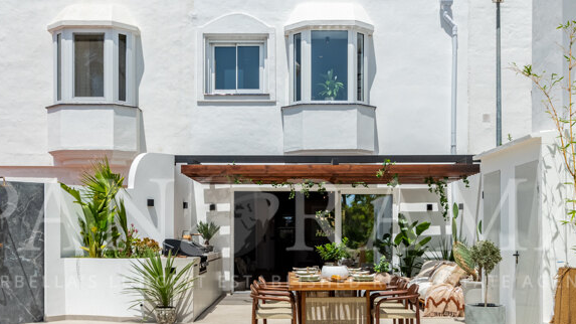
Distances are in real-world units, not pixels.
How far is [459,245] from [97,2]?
30.3 feet

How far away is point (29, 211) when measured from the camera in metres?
11.0

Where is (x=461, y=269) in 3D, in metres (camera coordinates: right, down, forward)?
(3.04, 1.88, 12.44)

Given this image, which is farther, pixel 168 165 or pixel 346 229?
pixel 346 229

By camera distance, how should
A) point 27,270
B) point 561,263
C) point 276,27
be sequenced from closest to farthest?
point 561,263 → point 27,270 → point 276,27

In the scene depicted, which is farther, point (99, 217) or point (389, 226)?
point (389, 226)

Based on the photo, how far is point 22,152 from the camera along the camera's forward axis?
1550 cm

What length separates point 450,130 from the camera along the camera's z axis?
15.5 meters

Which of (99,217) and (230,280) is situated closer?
(99,217)

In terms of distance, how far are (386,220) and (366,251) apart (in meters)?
0.95

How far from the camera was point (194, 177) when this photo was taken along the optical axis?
14.4 metres

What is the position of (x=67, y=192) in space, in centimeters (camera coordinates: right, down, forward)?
(-359, 51, 1168)

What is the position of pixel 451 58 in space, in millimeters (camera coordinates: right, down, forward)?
(3488, -2166, 15562)

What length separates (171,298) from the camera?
10968mm

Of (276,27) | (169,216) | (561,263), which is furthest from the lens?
(276,27)

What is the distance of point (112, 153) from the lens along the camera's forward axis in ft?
49.4

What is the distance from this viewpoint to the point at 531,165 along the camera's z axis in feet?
27.3

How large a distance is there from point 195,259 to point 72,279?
1995 millimetres

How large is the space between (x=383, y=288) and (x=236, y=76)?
8125 mm

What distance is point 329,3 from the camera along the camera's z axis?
51.5 feet

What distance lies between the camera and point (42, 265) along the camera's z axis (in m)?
11.2

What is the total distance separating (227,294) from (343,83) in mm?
5231

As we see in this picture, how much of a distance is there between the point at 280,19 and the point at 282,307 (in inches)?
245
